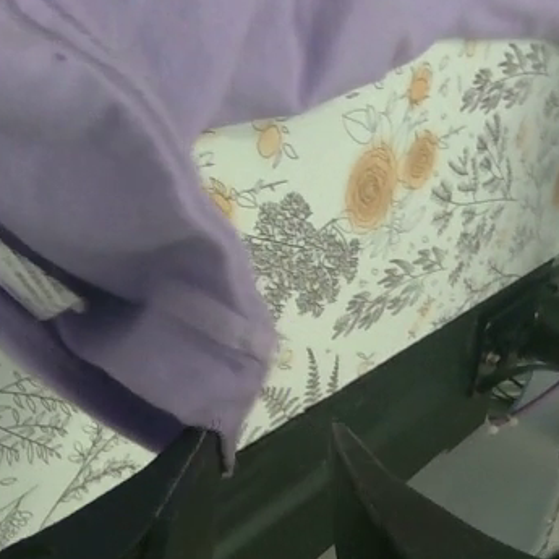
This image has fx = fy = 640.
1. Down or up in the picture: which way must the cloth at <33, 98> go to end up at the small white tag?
Down
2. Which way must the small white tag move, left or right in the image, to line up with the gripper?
Right
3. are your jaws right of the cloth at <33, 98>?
Yes
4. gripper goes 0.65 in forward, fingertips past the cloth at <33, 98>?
No
